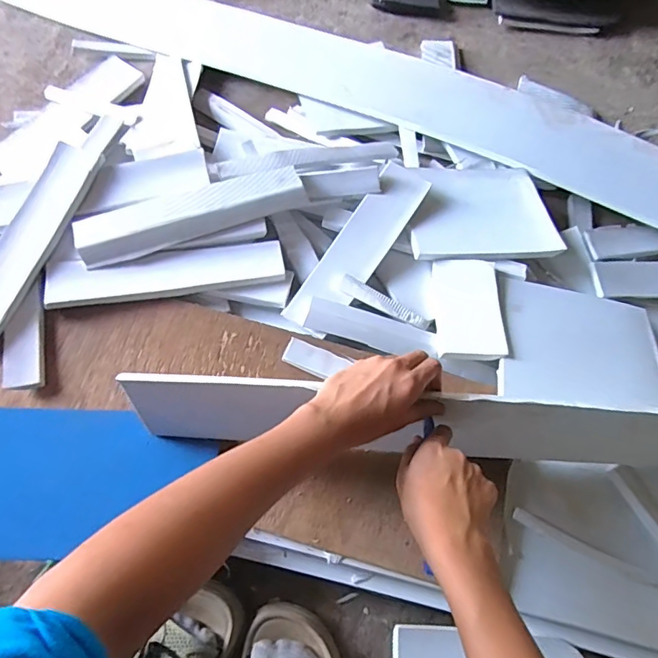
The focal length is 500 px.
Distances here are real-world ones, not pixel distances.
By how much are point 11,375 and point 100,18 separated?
0.75 meters

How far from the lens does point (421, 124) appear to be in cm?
84.8

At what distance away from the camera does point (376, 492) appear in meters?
0.55

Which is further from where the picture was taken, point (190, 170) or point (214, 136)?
point (214, 136)

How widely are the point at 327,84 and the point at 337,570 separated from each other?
0.76 meters

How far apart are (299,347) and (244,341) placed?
0.233 ft

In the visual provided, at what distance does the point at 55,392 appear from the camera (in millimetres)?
568

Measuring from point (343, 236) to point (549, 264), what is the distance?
11.79 inches

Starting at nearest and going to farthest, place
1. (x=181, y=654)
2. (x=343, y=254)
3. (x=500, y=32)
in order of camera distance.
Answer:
(x=181, y=654), (x=343, y=254), (x=500, y=32)

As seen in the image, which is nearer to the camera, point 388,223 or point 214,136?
point 388,223

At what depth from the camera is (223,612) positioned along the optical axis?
1.727 ft

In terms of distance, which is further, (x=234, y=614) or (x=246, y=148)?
(x=246, y=148)

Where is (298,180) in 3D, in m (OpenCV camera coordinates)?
(-0.041, -0.201, 0.682)

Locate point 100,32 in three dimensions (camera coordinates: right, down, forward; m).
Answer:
(-0.429, -0.557, 0.948)

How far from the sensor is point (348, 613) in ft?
1.88

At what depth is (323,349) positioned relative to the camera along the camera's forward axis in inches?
23.39

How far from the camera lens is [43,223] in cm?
62.0

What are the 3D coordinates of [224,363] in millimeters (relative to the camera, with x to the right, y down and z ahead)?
(-124, 41, 600)

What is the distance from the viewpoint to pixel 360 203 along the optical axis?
700 mm

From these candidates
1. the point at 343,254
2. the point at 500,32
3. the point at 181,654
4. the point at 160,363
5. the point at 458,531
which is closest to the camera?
the point at 458,531

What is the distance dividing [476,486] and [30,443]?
18.04 inches

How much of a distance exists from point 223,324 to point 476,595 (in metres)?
0.41

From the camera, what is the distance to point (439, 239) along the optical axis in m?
0.69
